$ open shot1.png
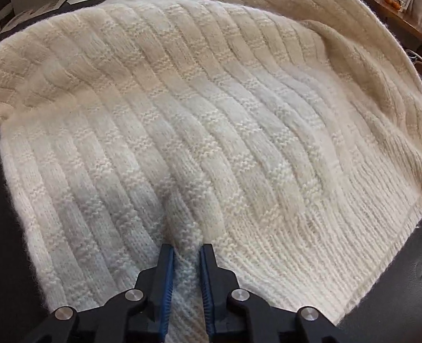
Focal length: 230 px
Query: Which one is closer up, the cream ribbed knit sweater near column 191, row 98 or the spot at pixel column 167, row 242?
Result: the spot at pixel column 167, row 242
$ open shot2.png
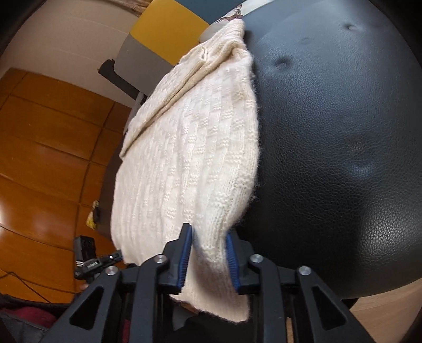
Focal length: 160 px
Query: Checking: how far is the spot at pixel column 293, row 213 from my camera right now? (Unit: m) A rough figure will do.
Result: 0.10 m
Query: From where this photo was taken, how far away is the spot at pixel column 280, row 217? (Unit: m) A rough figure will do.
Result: 0.10 m
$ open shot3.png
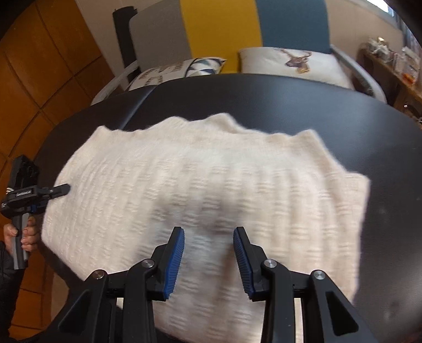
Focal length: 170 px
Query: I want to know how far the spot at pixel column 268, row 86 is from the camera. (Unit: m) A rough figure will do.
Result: 0.30 m
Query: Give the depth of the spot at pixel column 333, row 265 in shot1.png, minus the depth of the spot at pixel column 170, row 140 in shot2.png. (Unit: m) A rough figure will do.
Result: -0.10 m
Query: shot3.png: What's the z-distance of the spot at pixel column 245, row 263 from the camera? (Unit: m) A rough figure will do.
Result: 0.07 m
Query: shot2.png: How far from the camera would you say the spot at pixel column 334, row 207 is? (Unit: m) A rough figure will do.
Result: 0.07 m
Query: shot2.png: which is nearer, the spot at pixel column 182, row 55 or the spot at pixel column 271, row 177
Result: the spot at pixel column 271, row 177
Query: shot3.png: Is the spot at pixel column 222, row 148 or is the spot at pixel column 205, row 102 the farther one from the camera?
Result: the spot at pixel column 205, row 102
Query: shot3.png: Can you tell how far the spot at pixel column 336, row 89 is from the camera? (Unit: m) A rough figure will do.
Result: 0.27 m
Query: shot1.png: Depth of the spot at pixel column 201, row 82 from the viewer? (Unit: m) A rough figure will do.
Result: 0.16 m
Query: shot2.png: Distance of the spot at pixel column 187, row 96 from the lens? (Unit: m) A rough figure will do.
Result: 0.24 m
